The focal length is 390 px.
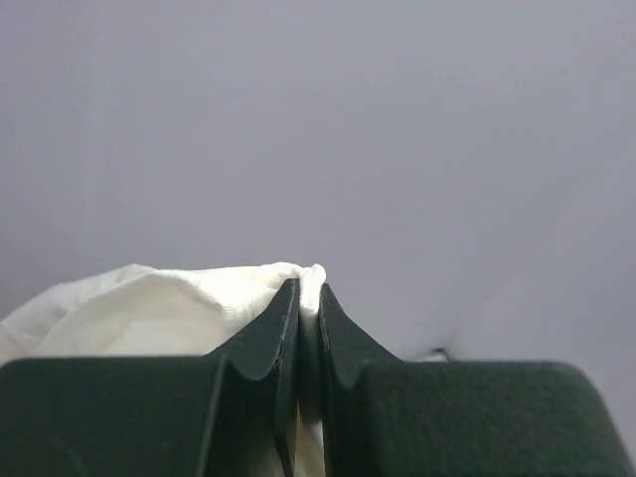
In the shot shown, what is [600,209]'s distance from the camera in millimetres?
714

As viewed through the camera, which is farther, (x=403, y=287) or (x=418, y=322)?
(x=418, y=322)

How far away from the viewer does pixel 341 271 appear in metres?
0.616

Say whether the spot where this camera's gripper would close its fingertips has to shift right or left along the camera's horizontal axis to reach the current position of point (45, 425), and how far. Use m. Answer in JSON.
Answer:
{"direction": "left", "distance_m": 0.020}

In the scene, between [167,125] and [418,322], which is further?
[418,322]

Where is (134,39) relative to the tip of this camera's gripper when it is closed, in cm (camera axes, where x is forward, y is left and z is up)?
(15.8, 13.9, 18.0)

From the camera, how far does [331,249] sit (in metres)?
0.569

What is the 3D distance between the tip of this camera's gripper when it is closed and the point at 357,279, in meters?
0.504

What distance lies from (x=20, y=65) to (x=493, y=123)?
531mm

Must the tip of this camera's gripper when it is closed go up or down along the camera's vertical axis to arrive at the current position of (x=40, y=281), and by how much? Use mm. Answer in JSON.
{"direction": "down", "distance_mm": 24}

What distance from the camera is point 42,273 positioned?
1.328 feet

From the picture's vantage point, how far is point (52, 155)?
334 millimetres

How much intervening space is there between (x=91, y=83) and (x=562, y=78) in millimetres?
578

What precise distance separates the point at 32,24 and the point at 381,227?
0.453 m

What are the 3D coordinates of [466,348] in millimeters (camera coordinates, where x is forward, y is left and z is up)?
(949, -383, -260)

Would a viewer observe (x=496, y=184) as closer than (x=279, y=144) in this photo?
No

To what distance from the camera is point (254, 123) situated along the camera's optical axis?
1.297 feet

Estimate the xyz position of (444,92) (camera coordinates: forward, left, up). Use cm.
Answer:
(46.8, -16.2, 18.0)

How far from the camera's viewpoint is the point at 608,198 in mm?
703

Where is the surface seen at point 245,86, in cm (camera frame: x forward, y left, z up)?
(36.9, 6.1, 14.7)

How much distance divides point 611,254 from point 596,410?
0.847 m

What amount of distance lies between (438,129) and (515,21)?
14.3 cm

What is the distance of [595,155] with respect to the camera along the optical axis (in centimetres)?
68.6

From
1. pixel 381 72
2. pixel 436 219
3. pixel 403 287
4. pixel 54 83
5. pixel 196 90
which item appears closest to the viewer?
pixel 54 83

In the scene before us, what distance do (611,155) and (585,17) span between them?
0.306 metres

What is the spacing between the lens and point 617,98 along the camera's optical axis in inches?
23.90

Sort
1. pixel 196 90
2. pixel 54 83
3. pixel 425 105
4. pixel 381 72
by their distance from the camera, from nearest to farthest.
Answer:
pixel 54 83, pixel 196 90, pixel 381 72, pixel 425 105
